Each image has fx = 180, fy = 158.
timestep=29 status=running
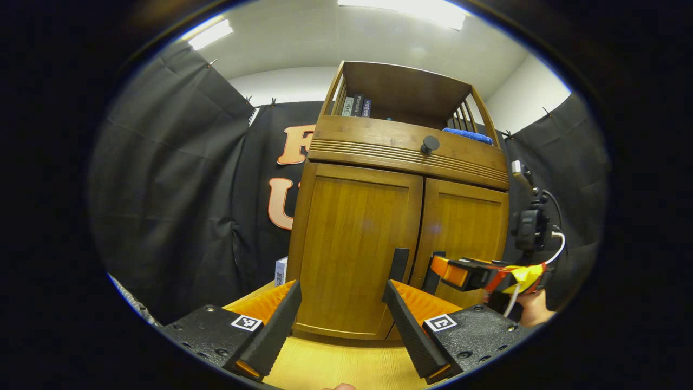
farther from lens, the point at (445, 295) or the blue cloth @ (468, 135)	blue cloth @ (468, 135)
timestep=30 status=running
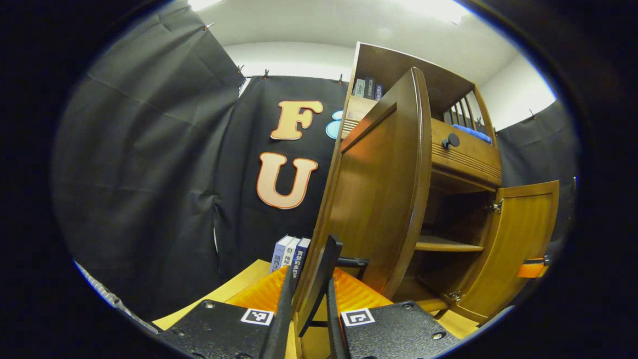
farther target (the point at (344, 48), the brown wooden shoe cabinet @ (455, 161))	point at (344, 48)
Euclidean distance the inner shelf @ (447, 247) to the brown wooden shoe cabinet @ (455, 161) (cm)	25.9
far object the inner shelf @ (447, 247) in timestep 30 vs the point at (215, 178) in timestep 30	point at (215, 178) in timestep 30
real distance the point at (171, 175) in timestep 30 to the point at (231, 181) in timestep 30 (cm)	36.9
